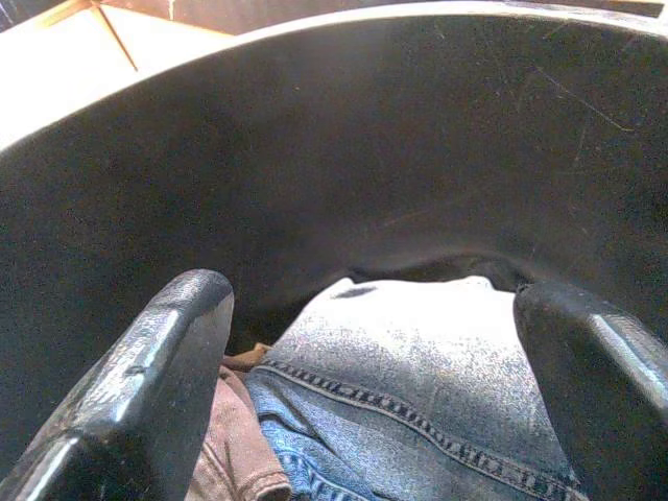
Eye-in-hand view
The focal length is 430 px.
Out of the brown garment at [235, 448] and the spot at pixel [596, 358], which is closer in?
the spot at pixel [596, 358]
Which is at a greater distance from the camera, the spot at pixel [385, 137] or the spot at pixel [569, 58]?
the spot at pixel [385, 137]
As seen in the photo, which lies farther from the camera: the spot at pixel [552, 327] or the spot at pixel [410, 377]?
the spot at pixel [410, 377]
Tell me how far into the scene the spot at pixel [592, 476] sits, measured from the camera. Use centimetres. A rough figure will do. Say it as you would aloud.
seven centimetres
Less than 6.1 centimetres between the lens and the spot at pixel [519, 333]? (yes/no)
no
